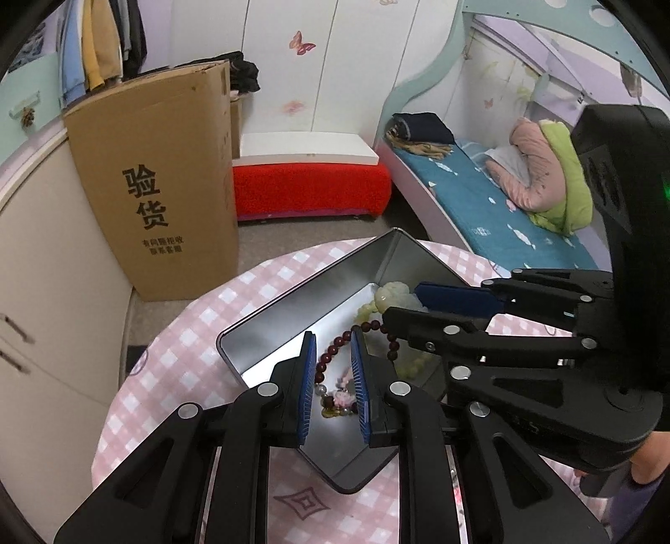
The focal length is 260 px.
<question>From the viewpoint of this shot, is the red bench at x=310, y=188 under 47 centimetres away? Reply YES or NO.</question>
<answer>NO</answer>
<question>The point at x=532, y=163 or the open silver tin at x=293, y=310: which one is farther away from the camera? Answer in a sentence.</question>
<answer>Comparing the point at x=532, y=163 with the open silver tin at x=293, y=310, the object at greater depth is the point at x=532, y=163.</answer>
<question>From this vantage point, how far off is the tall cardboard box at x=168, y=188, in centimeters? Answer in a sentence.</question>
<answer>The estimated depth of the tall cardboard box at x=168, y=188 from the camera is 57.6 centimetres.</answer>
<question>At what distance from the camera does the bed at x=503, y=209 appear, in centimeters? Answer in a sentence.</question>
<answer>From the lens, the bed at x=503, y=209 is about 100.4 centimetres away.</answer>
<question>How much is the distance from the open silver tin at x=293, y=310 to the round table at x=189, y=356, in centimeters? Answer in a sentence.</question>
<answer>From the open silver tin at x=293, y=310 to the round table at x=189, y=356 it is 9.3 centimetres.</answer>
<question>Work out whether the round table at x=189, y=356 or the point at x=358, y=174 is the more distant one. Answer in a sentence.</question>
<answer>Between the round table at x=189, y=356 and the point at x=358, y=174, the more distant from the lens is the point at x=358, y=174.</answer>
